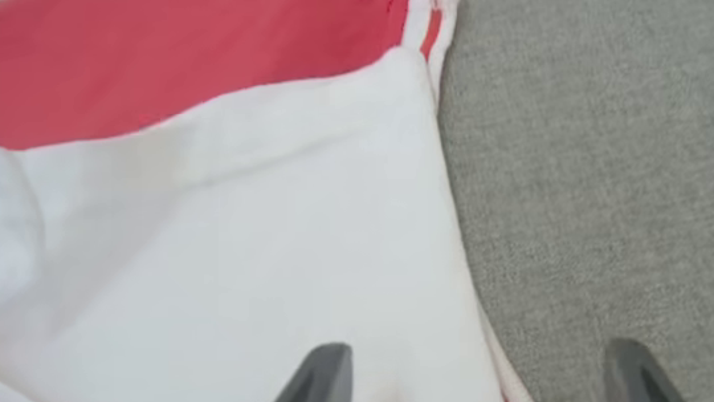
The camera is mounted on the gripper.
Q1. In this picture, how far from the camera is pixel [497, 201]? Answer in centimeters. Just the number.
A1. 15.5

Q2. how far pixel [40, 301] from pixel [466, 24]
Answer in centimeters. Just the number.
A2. 13.6

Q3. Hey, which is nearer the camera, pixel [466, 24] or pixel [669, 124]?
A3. pixel [669, 124]

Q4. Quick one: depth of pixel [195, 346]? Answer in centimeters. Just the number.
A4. 15.3

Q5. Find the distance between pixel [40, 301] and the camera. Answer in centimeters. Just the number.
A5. 16.9

